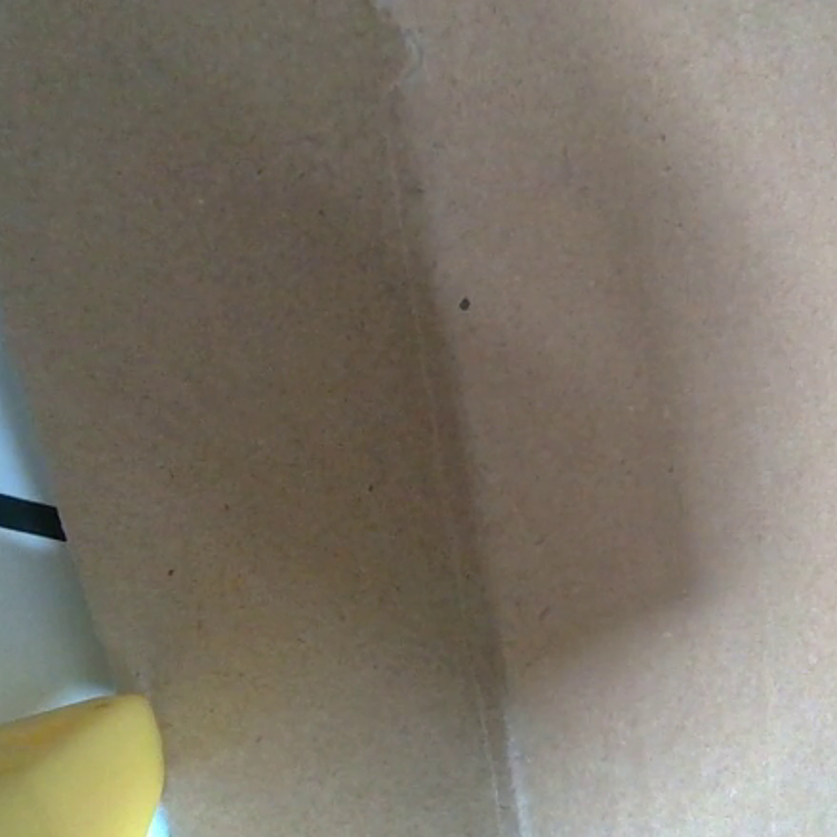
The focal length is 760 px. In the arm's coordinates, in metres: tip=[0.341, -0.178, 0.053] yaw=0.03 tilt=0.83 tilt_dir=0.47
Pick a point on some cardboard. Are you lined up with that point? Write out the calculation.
Cardboard: pixel (500, 361)
Going straight down, the gripper lands at: (511, 734)
Error right in the picture ≈ -0.007 m
Error up in the picture ≈ 0.046 m
Picture right, in the arm's axes = (cos(yaw), sin(yaw)) = (cos(0.03), sin(0.03)) = (1.000, 0.030)
Picture up, in the arm's axes = (-sin(yaw), cos(yaw)) = (-0.030, 1.000)
Move = error right * picture right + error up * picture up = -0.007 * (1.000, 0.030) + 0.046 * (-0.030, 1.000) = (-0.008, 0.046) m
New position = tip + move = (0.341, -0.178) + (-0.008, 0.046) = (0.333, -0.132) m
Distance to move = sqrt((-0.008)^2 + 0.046^2) = 0.047 m
Lined up (within 0.02 m)? 0.047 >= 0.02, so no
